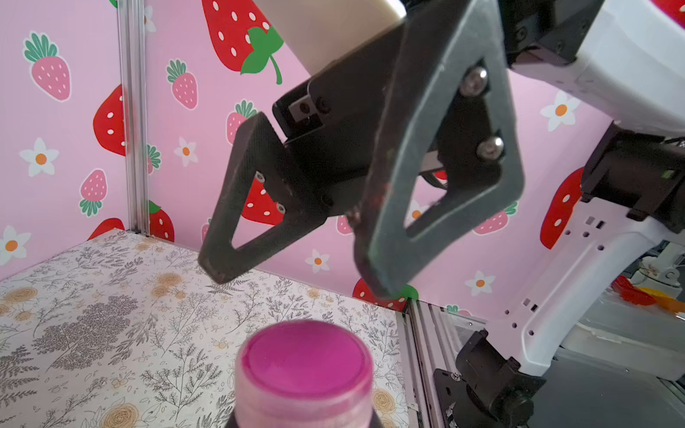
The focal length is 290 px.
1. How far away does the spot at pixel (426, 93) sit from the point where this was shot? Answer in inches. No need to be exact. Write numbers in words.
three inches
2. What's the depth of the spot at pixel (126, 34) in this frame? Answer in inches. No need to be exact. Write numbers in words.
twenty-two inches
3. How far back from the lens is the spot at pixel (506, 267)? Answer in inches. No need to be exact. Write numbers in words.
twenty-six inches
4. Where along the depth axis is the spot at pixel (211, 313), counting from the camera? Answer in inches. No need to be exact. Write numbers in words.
nineteen inches
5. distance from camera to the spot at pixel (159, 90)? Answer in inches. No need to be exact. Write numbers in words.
twenty-four inches
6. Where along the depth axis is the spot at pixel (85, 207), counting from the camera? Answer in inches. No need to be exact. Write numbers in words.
twenty-two inches
